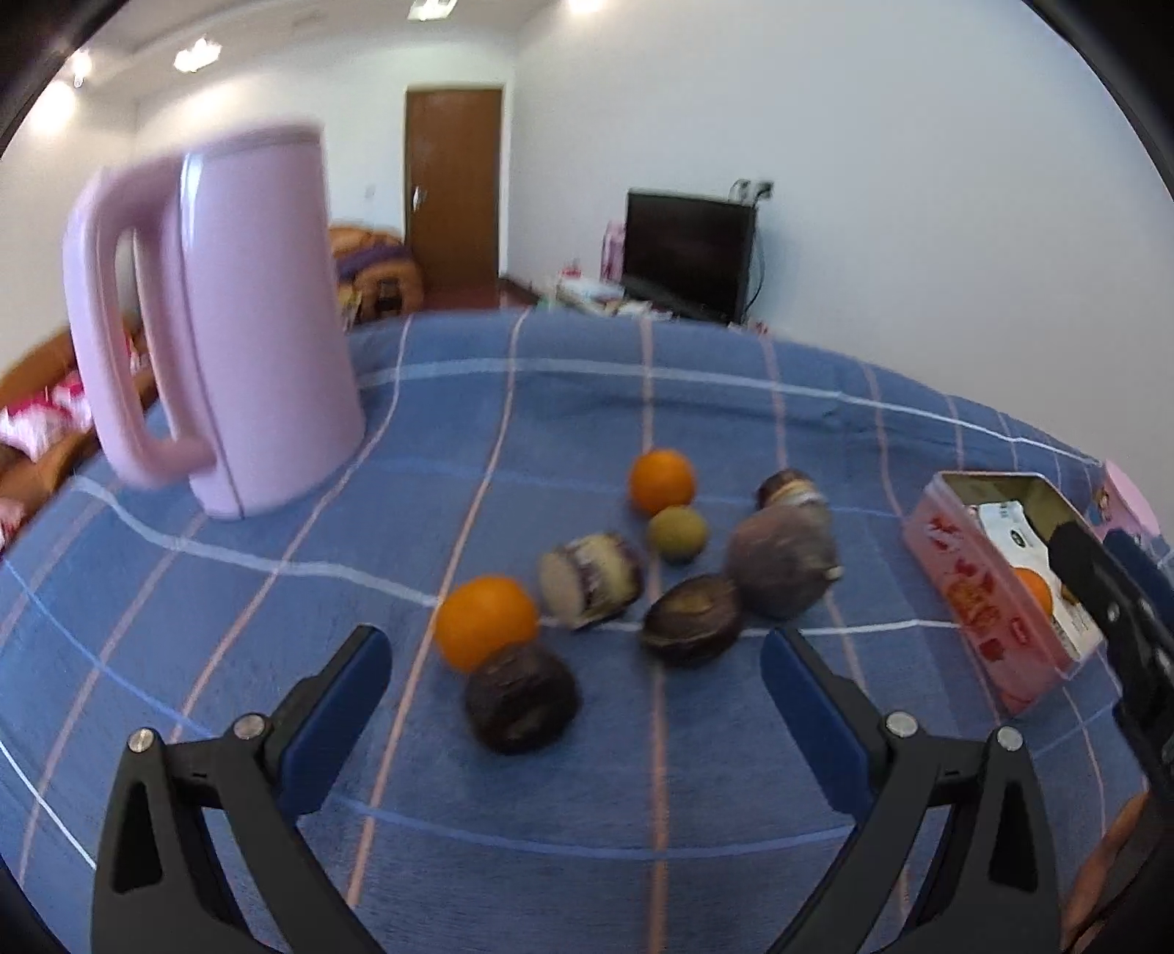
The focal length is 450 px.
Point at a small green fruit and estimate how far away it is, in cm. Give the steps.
Position in the image: (678, 533)
Edge pixels: (657, 554), (699, 514)
Span in the image = √((699 - 657)² + (554 - 514)²) = 58 px
True span ≈ 2.7 cm
Distance from the camera = focal length × true span / span in the image = 450 × 2.7 / 58 = 20.9 cm
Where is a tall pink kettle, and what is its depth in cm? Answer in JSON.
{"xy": [219, 330], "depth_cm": 15.8}
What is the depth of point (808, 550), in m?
0.162
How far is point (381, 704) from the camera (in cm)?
14.0
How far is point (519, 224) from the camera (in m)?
3.332
